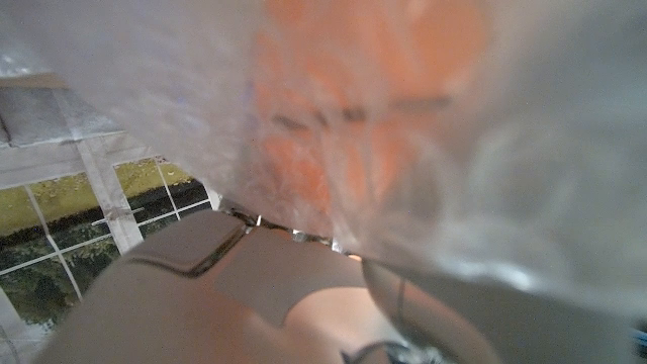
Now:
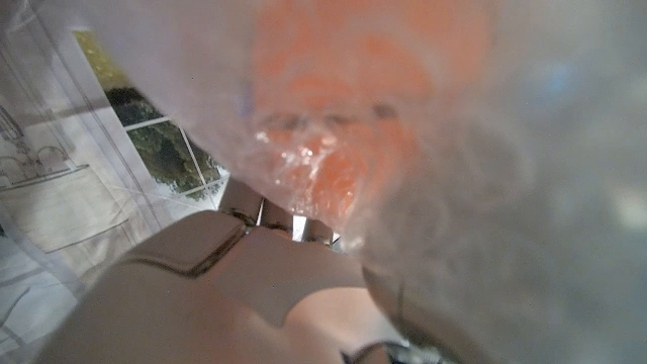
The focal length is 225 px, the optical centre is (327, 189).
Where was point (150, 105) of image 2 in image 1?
[27, 248]
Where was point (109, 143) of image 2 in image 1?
out of view
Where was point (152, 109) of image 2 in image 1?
[29, 251]
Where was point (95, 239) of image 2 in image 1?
out of view
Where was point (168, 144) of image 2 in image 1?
[46, 281]
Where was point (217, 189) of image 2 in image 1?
hidden
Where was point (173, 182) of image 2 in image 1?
[48, 320]
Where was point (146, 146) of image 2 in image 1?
[17, 288]
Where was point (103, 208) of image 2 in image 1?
out of view
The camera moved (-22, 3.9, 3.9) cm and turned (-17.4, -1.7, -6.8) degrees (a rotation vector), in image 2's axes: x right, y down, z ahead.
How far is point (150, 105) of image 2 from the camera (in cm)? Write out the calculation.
Match in image 1: (27, 248)
Lens distortion: small
With the camera's turn undone = (27, 248) rotated by (17.4, 1.7, 6.8) degrees = (47, 144)
Parallax in x = 47 - 150 = -103 px
Pixels from centre = 47 - 327 = -280 px
Depth = (focal length * move right - pixels from centre * move ahead) / parallax = (225 * (-22) - (-280) * 3.9) / (-103) = (-4950 - (-1092)) / (-103) = -3858 / (-103) = 37.5 cm
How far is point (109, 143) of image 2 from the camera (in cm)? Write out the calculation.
Match in image 1: out of view, so can't triangulate
Depth by eye ≈ 35.9 cm
